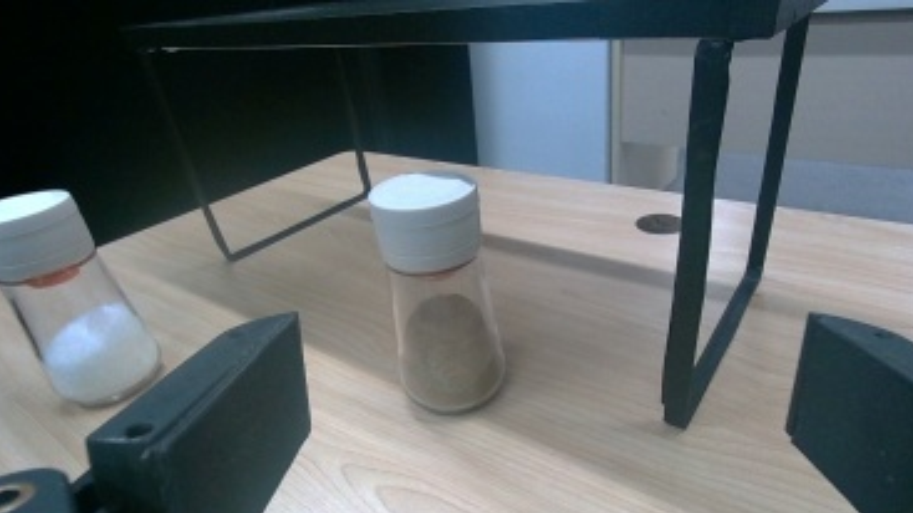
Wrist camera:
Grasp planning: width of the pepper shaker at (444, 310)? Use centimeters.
approximately 6.3 centimeters

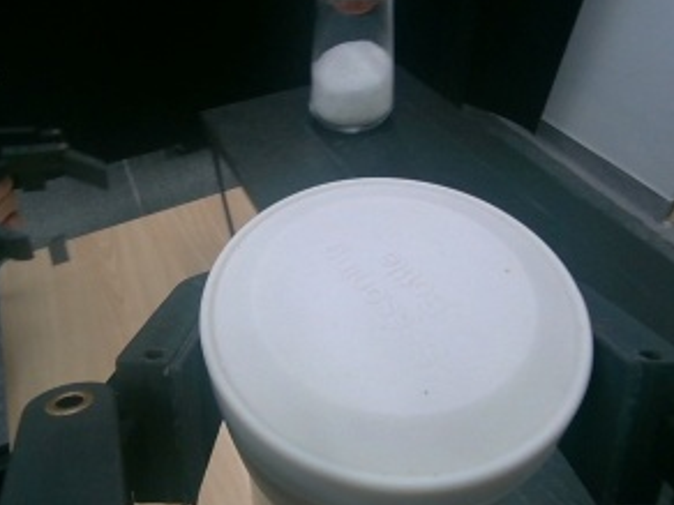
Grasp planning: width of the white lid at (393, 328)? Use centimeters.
approximately 6.2 centimeters

